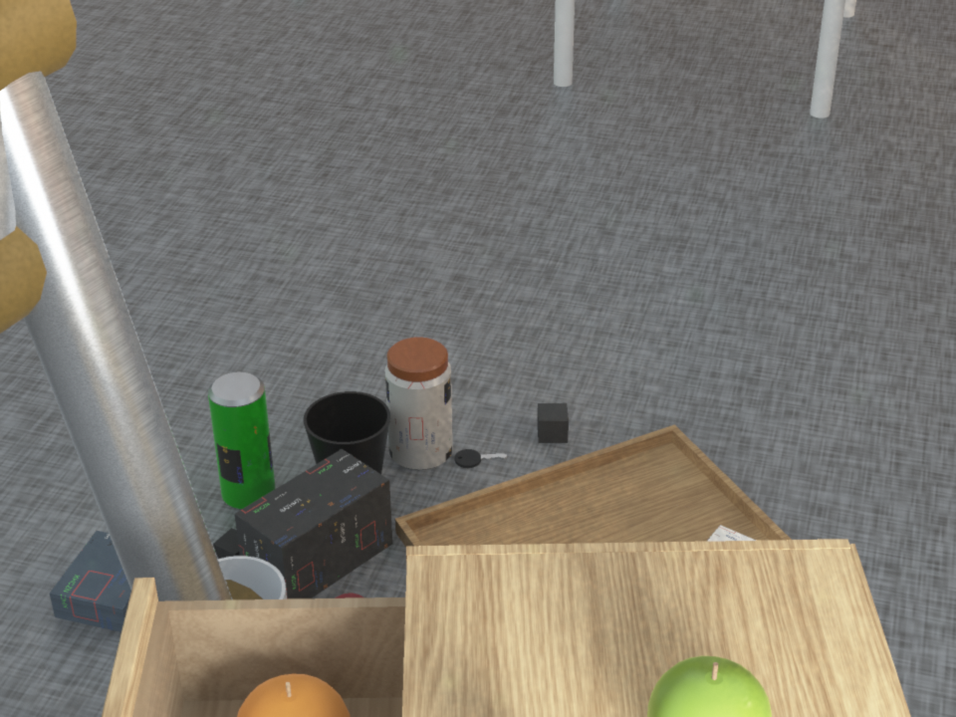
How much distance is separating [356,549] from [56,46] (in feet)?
2.03

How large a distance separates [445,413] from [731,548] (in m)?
0.61

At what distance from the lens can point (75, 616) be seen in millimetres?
1365

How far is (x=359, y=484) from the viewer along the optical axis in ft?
4.59

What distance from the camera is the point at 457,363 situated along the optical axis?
169.4 cm

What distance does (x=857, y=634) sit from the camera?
0.88m

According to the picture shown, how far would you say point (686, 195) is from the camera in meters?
2.00

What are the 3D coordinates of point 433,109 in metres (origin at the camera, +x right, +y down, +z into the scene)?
(-0.064, -0.362, 2.217)

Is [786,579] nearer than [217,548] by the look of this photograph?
Yes

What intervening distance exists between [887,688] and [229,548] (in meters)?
0.73

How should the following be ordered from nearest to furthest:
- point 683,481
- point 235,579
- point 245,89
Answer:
1. point 235,579
2. point 683,481
3. point 245,89

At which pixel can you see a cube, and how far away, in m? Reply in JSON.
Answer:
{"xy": [553, 423], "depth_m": 1.561}

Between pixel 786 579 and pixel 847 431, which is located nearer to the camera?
pixel 786 579

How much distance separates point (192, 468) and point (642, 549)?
72.6 centimetres

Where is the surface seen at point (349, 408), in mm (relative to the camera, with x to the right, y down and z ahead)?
(-129, 50, 1527)

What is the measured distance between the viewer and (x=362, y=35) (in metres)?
2.44

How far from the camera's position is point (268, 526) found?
135.3cm

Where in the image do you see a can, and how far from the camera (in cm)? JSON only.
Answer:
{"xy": [241, 438], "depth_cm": 143.8}

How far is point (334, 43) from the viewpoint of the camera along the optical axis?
241.0 centimetres
